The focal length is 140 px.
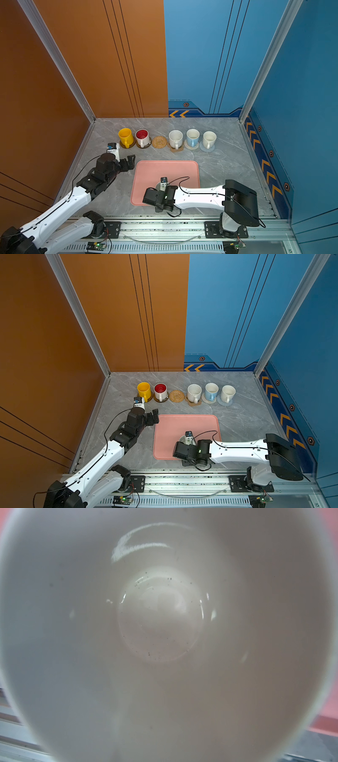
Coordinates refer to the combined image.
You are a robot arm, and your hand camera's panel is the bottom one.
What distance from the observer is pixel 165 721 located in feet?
0.289

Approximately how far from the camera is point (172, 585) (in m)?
0.117

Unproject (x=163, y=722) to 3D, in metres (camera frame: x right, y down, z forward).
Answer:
(-0.004, 0.049, 0.087)

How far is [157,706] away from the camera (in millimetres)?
96

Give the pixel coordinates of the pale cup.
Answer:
(160, 618)

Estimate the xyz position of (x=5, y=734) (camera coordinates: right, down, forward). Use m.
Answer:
(-0.194, 0.110, 0.148)

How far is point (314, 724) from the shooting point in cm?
13.0

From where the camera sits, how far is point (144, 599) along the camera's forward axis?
11.9cm

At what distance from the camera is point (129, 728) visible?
0.076 m

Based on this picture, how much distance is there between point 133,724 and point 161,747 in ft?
0.076

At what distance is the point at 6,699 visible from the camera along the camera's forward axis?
0.470 feet

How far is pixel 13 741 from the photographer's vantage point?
151 mm
